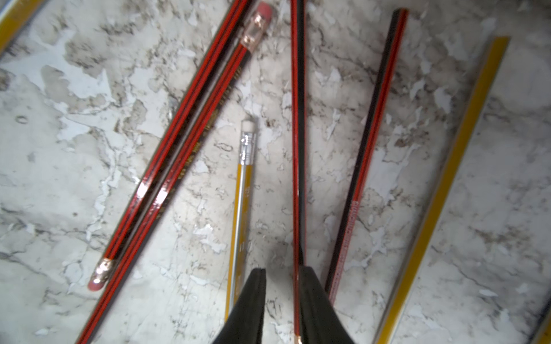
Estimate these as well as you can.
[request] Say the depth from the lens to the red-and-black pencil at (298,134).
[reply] approx. 0.094 meters
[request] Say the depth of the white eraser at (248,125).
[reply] approx. 0.090 meters
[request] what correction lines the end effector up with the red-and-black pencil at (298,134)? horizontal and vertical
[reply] right by 0.009 meters / up by 0.061 meters
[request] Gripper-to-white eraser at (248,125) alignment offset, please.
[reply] left by 0.014 meters / up by 0.065 meters
